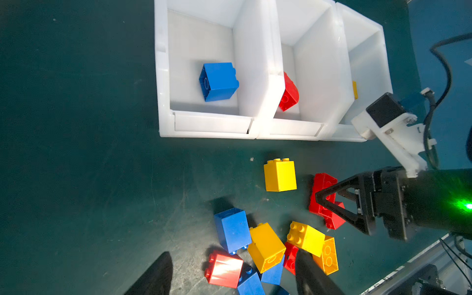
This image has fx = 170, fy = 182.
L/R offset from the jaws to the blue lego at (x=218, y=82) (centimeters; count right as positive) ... -1.6
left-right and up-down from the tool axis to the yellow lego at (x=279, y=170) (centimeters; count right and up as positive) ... (6.5, -3.0)
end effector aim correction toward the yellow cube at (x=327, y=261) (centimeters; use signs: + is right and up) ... (14.7, -16.3)
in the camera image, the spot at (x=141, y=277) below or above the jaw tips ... below
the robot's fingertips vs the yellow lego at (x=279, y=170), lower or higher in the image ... lower
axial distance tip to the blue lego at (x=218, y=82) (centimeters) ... 16.2
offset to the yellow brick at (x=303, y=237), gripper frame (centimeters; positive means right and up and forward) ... (10.2, -11.3, 10.0)
